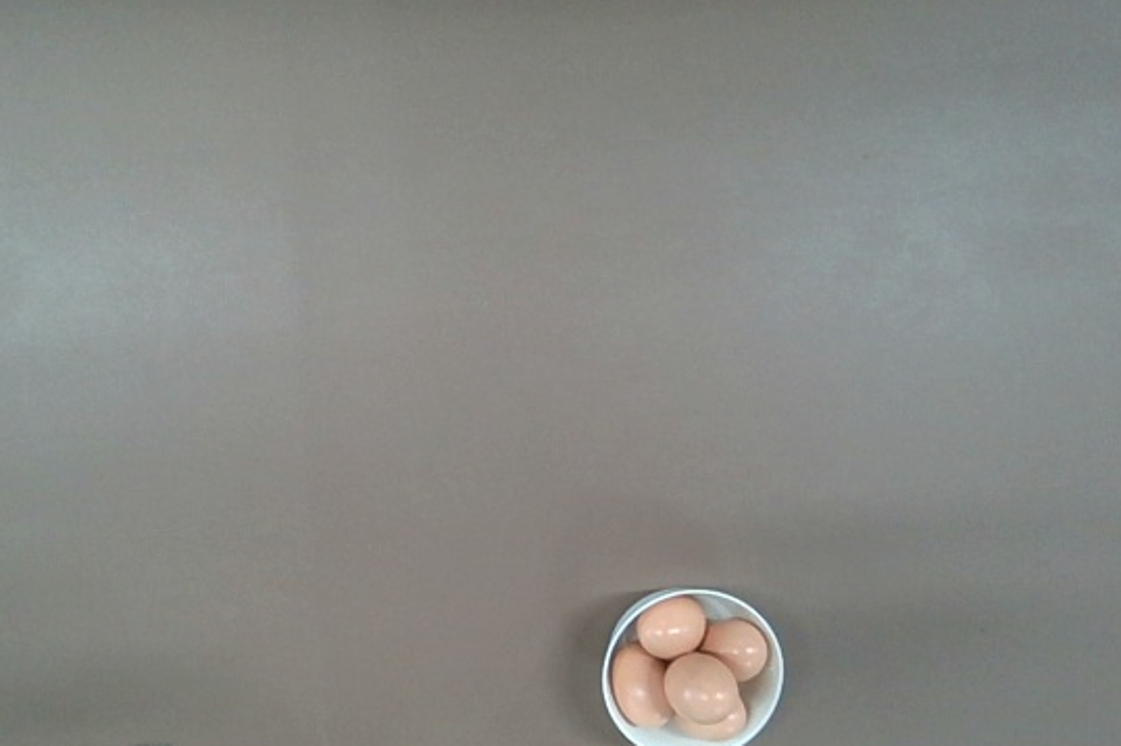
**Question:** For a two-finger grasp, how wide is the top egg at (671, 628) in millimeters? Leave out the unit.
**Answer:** 46

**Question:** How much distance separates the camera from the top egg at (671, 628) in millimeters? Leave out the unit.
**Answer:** 517

